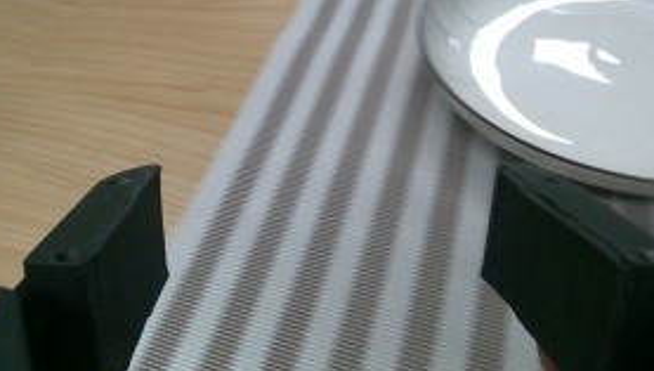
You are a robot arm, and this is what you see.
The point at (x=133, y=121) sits 0.272 m from the camera.
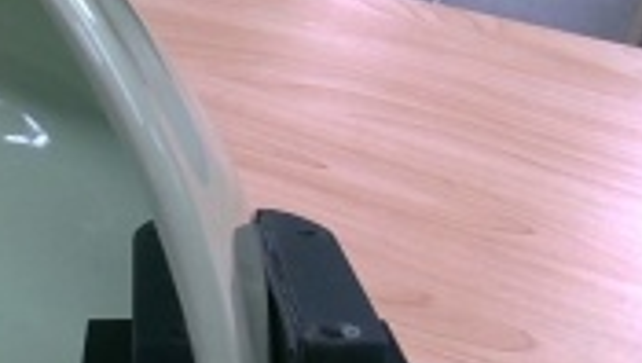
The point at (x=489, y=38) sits 0.503 m from the camera.
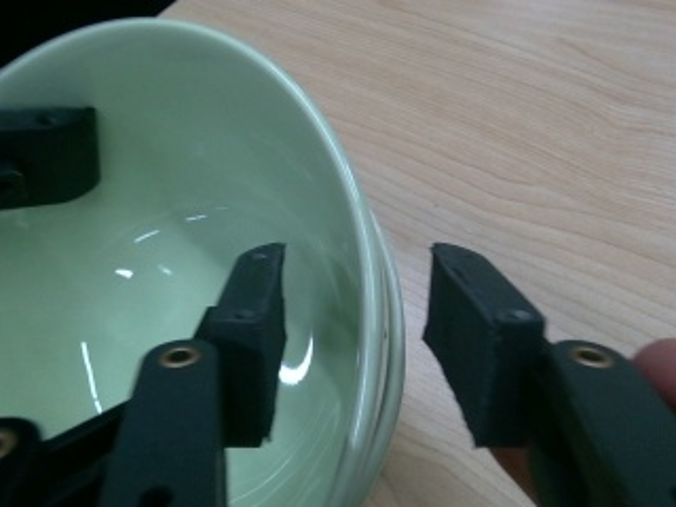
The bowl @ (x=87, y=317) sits 0.144 m from the camera.
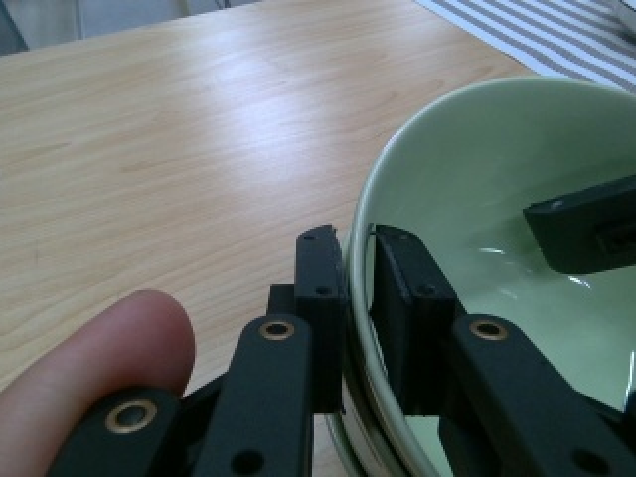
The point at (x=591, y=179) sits 0.148 m from the camera.
